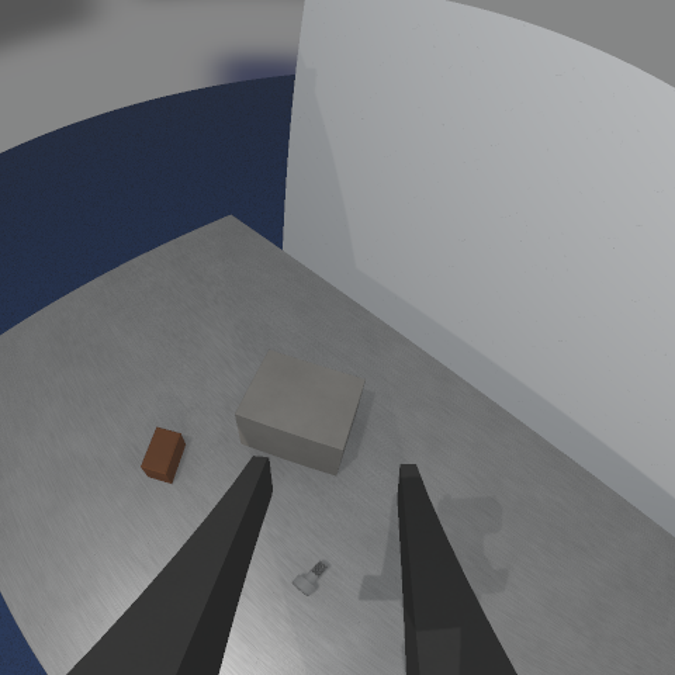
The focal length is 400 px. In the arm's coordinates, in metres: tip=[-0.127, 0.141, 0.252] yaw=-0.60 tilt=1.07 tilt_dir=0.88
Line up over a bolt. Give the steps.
Bolt: at (310, 578)
Spot straight below the gripper: (306, 586)
Gap right in the picture ≈ 0.003 m
Gap up in the picture ≈ 0.009 m
Picture right, in the arm's axes = (cos(yaw), sin(yaw)) = (cos(-0.60), sin(-0.60)) = (0.825, -0.565)
Picture up, in the arm's axes = (-sin(yaw), cos(yaw)) = (0.565, 0.825)
Move = gap right × picture right + gap up × picture up = 0.003 × (0.825, -0.565) + 0.009 × (0.565, 0.825) = (0.008, 0.006) m
New position = tip + move = (-0.127, 0.141) + (0.008, 0.006) = (-0.119, 0.147) m
Length of the move = √(0.008² + 0.006²) = 0.010 m
Lined up before moving (within 0.02 m)? 0.010 < 0.02, so yes
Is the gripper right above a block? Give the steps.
Block: at (163, 454)
Spot straight below the gripper: (306, 586)
Gap right in the picture ≈ -0.171 m
Gap up in the picture ≈ 0.116 m
Picture right, in the arm's axes = (cos(yaw), sin(yaw)) = (cos(-0.60), sin(-0.60)) = (0.825, -0.565)
Picture up, in the arm's axes = (-sin(yaw), cos(yaw)) = (0.565, 0.825)
Move = gap right × picture right + gap up × picture up = -0.171 × (0.825, -0.565) + 0.116 × (0.565, 0.825) = (-0.076, 0.192) m
New position = tip + move = (-0.127, 0.141) + (-0.076, 0.192) = (-0.203, 0.333) m
Length of the move = √((-0.076)² + 0.192²) = 0.206 m
Lined up (within 0.02 m)? 0.206 ≥ 0.02, so no
